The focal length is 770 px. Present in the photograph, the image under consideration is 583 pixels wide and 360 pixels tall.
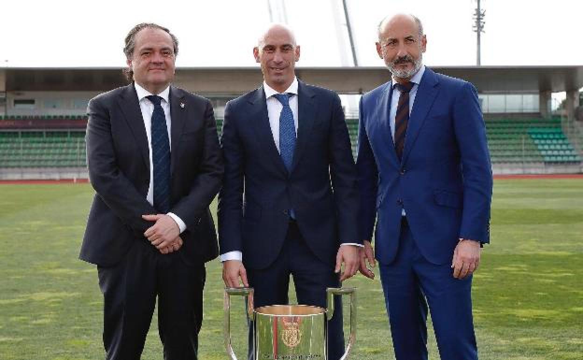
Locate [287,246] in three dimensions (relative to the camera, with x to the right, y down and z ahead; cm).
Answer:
(-2, 26, 306)

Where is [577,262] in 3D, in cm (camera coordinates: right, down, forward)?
(286, 83, 772)

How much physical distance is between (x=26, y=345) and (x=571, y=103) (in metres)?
36.2

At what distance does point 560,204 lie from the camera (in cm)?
1559

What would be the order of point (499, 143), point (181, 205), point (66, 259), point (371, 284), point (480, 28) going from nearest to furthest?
point (181, 205)
point (371, 284)
point (66, 259)
point (499, 143)
point (480, 28)

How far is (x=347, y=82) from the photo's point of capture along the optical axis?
33.5 m

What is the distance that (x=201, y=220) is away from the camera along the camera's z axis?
9.95 feet

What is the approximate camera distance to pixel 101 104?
296 centimetres

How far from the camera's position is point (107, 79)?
108ft

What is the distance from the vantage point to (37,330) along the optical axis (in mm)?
4902

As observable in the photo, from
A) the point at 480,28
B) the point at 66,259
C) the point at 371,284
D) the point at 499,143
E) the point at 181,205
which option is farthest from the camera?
the point at 480,28

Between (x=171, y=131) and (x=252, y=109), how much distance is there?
13.8 inches

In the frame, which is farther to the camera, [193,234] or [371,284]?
[371,284]

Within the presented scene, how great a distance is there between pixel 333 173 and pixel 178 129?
2.11 feet

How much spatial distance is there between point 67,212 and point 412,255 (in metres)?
12.3

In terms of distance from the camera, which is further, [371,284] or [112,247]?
[371,284]

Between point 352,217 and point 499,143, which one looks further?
point 499,143

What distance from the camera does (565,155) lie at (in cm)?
3494

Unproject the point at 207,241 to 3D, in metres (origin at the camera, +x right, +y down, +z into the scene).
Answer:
(-0.33, 0.24, 3.04)

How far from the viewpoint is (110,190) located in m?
2.81

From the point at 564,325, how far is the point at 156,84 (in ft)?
10.8

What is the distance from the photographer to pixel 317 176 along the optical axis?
10.1 feet

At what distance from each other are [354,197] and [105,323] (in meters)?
1.10
